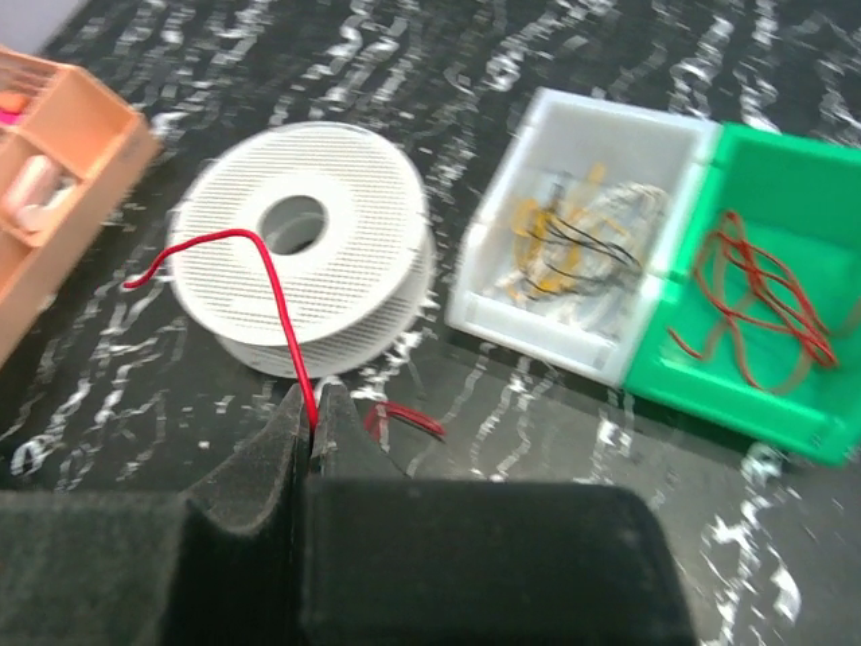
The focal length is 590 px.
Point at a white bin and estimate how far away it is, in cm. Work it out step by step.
Position in the image: (654, 147)
Opposite edges: (529, 354), (622, 106)
Size in pixels = √((622 − 529)² + (354 − 106)²) = 265 px
Physical size ≈ 18.5 cm
Distance from the camera = focal length × physical size ÷ size in pixels = 590 × 18.5 ÷ 265 = 41.2 cm
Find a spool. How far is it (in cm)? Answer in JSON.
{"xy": [312, 185], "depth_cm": 44.8}
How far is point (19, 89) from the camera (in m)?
0.645
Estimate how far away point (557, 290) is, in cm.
41.8
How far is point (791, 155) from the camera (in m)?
0.361
